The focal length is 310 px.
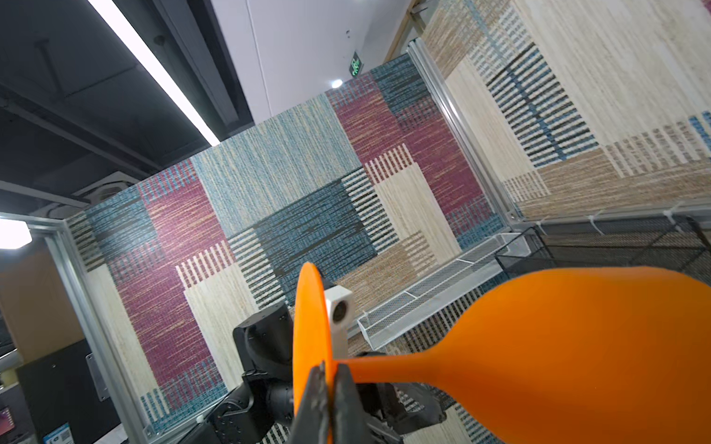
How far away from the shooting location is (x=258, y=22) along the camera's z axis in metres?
2.076

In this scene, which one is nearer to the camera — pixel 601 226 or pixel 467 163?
pixel 601 226

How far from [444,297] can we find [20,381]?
3.103 ft

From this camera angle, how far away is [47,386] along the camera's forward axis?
0.670 metres

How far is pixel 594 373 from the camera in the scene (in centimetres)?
11.7

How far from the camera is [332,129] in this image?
0.834 metres

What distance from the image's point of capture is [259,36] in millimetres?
2201

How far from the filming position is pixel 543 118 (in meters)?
0.669

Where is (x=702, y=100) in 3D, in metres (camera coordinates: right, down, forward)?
(0.457, -0.153, 0.453)

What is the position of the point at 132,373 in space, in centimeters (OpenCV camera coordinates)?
(-51.4, 32.4, 70.0)

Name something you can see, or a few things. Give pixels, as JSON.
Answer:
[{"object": "orange wine glass", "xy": [588, 363]}]

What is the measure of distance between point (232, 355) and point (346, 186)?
480 mm

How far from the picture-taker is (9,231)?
51.6 cm

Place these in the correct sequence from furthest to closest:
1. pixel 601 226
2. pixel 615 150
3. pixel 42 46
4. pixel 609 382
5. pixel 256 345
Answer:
pixel 42 46
pixel 601 226
pixel 615 150
pixel 256 345
pixel 609 382

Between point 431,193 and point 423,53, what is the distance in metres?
0.364

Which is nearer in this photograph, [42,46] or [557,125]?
[557,125]

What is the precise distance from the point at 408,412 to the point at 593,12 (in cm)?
58.8

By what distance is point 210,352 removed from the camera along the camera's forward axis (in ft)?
2.423
